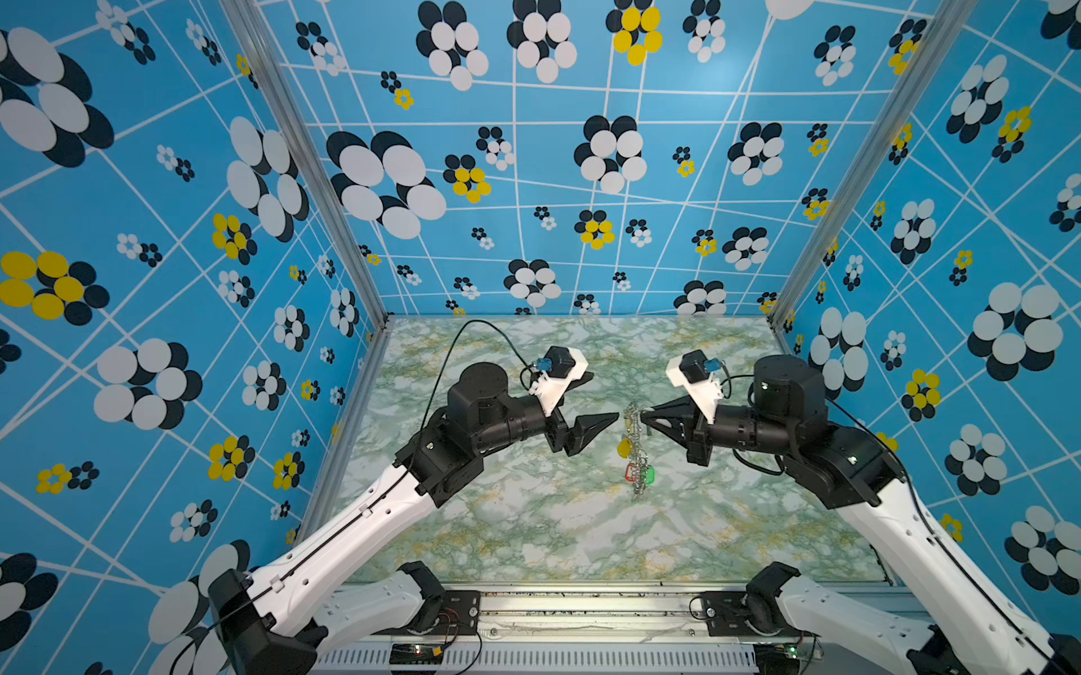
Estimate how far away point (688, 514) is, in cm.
86.4
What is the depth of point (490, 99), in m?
0.825
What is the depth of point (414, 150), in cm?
89.5
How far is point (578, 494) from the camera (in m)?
0.896
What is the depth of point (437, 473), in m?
0.476
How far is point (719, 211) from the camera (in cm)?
100.3
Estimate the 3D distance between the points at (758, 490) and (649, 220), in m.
0.671
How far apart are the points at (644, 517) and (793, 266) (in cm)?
78.1
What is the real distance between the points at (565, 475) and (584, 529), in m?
0.120
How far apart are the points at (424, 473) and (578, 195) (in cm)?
74.2
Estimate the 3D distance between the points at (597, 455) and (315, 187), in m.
0.872
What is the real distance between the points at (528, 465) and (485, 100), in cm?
76.7
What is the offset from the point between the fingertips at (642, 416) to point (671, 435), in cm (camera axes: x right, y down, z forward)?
3.7, 2.4, -2.4
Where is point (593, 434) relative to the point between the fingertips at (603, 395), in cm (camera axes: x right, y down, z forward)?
-1.9, 5.1, -3.5
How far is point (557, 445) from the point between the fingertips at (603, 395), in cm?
10.8
